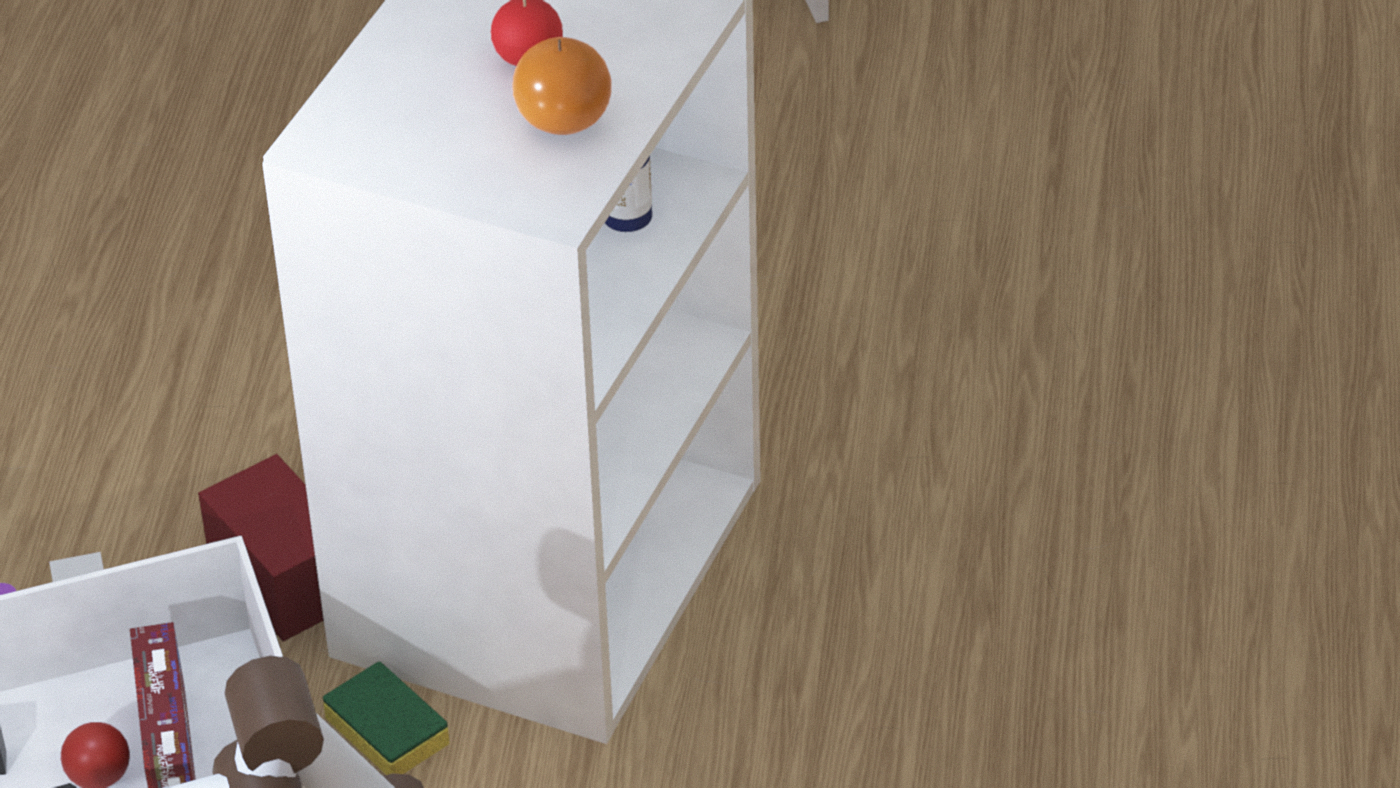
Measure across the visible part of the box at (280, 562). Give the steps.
Physical span ≈ 16.1 cm
Endpoints: (236, 474), (312, 626)
Apparent span = √((312 − 236)² + (626 − 474)²) = 170 px
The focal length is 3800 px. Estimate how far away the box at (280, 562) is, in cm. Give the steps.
Depth = focal length × physical span / apparent span = 3800 × 16.1 / 170 = 359.9 cm
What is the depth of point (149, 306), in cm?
387.6
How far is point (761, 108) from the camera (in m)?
4.082
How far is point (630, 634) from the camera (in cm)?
351.3
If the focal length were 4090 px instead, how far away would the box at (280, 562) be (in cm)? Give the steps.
Depth = focal length × physical span / apparent span = 4090 × 16.1 / 170 = 387.3 cm
